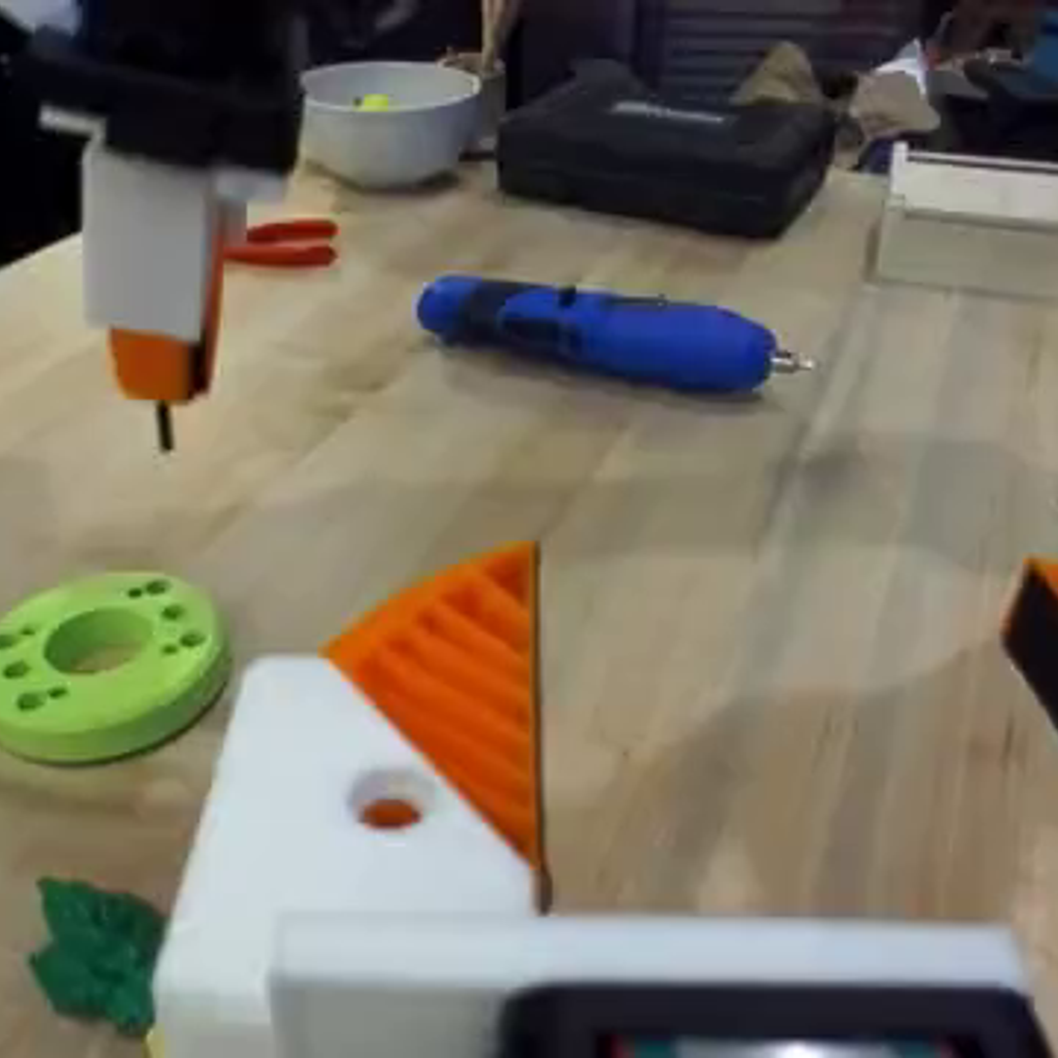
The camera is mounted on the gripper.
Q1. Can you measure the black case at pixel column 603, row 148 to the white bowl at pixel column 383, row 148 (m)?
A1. Around 0.168m, point to point.

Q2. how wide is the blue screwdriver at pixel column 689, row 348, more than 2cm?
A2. Yep

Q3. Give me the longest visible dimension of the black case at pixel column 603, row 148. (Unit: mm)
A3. 246mm, roughly.

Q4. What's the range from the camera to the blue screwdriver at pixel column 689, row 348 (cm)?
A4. 57.0cm or so.

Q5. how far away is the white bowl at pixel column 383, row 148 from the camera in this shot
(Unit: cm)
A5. Depth: 81.7cm.

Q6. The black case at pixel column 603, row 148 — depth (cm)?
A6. Roughly 79.3cm.

